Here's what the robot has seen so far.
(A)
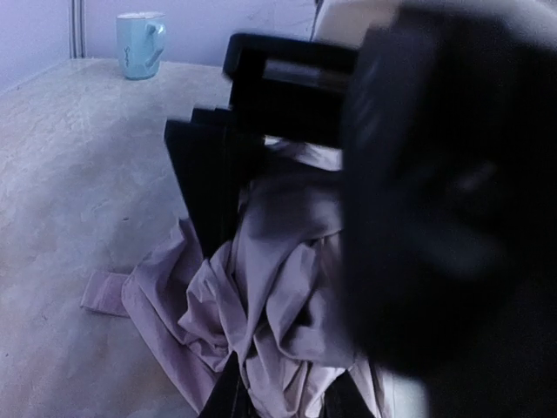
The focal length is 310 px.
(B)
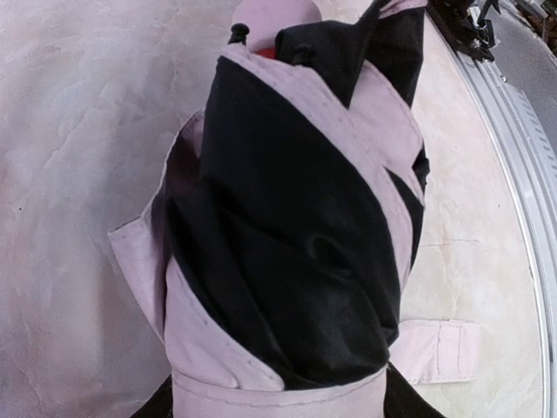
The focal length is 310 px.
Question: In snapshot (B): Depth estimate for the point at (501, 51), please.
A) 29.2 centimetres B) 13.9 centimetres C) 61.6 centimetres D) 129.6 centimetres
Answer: A

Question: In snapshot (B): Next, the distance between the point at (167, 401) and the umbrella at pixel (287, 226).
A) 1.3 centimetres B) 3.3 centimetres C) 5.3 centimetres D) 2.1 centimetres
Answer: C

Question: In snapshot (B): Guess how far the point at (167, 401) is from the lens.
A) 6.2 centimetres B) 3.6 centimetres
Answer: A

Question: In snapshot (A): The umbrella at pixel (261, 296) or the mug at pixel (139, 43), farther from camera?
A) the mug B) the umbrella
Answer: A

